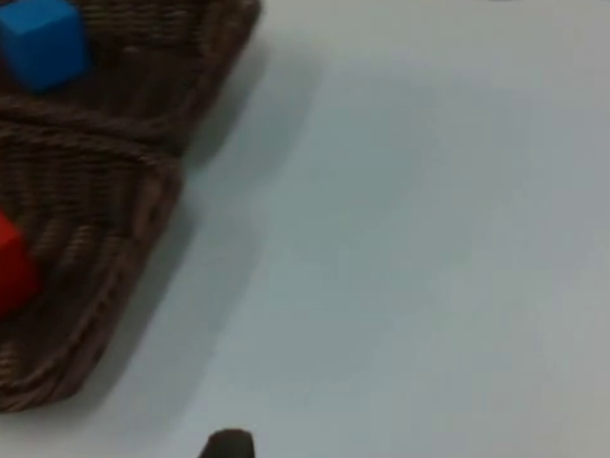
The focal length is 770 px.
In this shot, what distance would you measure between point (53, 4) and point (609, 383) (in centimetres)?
47.9

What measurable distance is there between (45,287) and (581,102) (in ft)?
1.40

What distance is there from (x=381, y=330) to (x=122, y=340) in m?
0.16

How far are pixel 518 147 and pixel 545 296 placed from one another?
143 mm

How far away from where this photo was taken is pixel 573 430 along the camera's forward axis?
1.380 feet

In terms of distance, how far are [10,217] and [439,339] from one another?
30.0 cm

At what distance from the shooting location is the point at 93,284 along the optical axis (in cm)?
48.8

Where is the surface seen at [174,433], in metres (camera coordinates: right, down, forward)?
(-0.073, 0.114, 0.424)

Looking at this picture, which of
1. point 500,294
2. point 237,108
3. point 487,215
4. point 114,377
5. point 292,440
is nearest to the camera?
point 292,440

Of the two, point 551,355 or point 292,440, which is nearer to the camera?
point 292,440

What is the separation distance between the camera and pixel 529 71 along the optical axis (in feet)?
2.14

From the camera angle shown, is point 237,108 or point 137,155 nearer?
point 137,155

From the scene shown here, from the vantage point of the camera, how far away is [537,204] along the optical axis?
54.3 centimetres

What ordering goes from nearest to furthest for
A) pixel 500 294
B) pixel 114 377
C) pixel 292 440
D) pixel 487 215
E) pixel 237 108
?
1. pixel 292 440
2. pixel 114 377
3. pixel 500 294
4. pixel 487 215
5. pixel 237 108

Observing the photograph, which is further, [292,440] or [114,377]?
[114,377]

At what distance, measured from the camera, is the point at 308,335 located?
0.47 m

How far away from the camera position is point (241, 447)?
10.6cm

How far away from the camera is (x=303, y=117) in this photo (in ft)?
2.02

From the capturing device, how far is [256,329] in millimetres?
473

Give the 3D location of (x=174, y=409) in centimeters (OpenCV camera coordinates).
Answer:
(-7.5, 10.3, 43.5)

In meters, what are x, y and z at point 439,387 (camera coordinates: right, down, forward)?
(0.077, 0.091, 0.441)

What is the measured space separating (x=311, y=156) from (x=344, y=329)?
0.536 feet

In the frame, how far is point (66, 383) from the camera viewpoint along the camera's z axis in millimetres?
393
